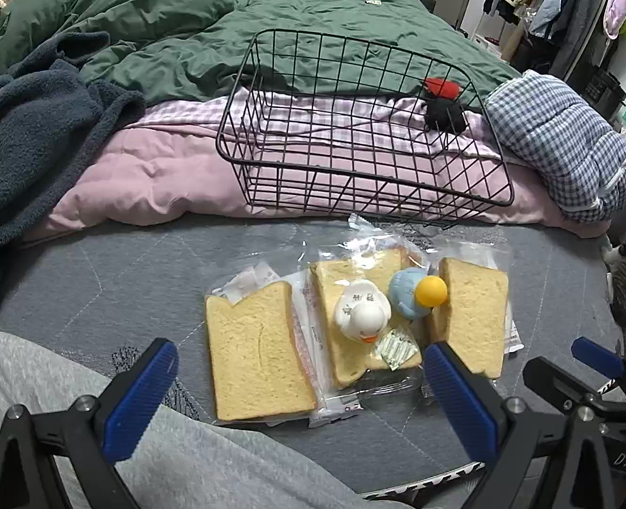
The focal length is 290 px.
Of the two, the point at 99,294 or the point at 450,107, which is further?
the point at 450,107

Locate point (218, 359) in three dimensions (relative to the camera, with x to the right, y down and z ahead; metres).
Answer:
(-0.082, 0.092, 0.234)

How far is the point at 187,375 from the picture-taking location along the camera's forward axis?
0.737 ft

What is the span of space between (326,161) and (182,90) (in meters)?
0.236

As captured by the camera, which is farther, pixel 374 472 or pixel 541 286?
pixel 541 286

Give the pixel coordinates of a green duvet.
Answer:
[208,27]

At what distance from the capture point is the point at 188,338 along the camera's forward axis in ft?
0.794

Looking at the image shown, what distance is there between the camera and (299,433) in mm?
242

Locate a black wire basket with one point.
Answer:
[350, 132]

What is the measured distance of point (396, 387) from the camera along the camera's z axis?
27.1 cm

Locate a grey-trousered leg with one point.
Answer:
[161,478]

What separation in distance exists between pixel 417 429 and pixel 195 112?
0.473 metres

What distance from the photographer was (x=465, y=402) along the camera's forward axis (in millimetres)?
71

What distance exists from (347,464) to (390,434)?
0.176ft

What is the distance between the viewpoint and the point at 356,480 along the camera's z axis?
223 millimetres

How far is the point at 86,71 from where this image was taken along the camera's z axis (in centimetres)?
30.8

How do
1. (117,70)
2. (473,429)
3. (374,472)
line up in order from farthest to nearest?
(117,70) → (374,472) → (473,429)

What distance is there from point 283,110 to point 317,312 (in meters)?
0.287

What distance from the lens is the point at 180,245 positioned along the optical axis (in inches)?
11.19

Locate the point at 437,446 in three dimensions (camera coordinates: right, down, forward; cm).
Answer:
(13.7, 20.8, 24.3)

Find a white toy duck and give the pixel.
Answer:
[362,310]

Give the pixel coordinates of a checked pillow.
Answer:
(559, 140)
